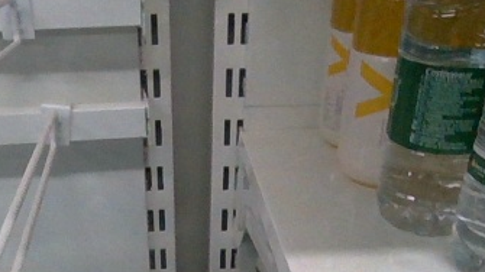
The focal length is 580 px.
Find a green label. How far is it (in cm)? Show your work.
Position in the image: (436, 104)
Endpoints: (431, 153), (443, 67)
Apparent size = √((443 - 431)² + (153 - 67)²) = 87 px
True size ≈ 5.3 cm
Distance = focal length · true size / apparent size = 580 · 5.3 / 87 = 35.3 cm
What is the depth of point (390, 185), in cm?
39.3
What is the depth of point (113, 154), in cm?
55.4
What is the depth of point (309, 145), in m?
0.52
